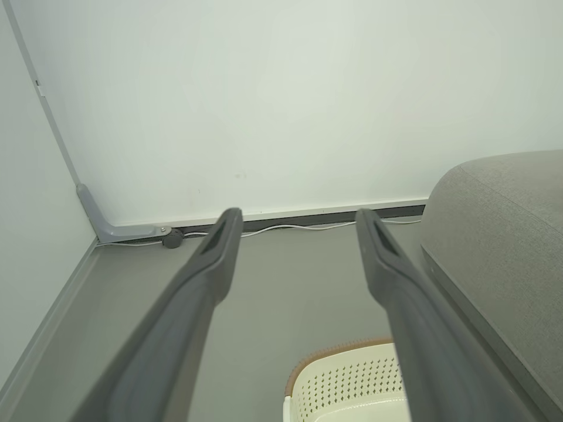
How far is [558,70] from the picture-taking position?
718mm

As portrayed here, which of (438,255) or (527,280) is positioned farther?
(438,255)

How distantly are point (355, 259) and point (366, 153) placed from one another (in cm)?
31.0

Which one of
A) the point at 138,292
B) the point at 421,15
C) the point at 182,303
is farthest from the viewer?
the point at 138,292

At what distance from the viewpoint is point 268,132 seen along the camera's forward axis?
759 mm

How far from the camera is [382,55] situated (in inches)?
26.35

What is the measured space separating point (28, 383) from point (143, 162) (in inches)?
21.09

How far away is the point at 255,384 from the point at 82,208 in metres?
0.626

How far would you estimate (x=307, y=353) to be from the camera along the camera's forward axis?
59.5 centimetres

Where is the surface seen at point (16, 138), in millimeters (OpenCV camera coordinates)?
(-524, -144, 548)

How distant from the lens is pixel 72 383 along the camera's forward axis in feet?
1.836

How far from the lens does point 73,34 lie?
577 millimetres

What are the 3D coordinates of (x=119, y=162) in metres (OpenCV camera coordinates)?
(-0.427, -0.129, 0.754)

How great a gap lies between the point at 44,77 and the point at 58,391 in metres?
0.658

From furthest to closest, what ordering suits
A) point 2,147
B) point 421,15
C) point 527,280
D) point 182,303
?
point 421,15
point 2,147
point 527,280
point 182,303

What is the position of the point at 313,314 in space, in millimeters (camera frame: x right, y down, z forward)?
(78, 243, 673)

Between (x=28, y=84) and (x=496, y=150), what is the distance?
4.130 feet

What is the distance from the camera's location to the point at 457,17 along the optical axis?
0.627m

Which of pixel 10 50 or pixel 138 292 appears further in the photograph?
pixel 138 292

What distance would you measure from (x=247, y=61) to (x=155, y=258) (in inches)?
23.61

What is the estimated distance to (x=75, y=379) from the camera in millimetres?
566

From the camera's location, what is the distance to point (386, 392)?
0.504 meters

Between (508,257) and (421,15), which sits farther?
(421,15)
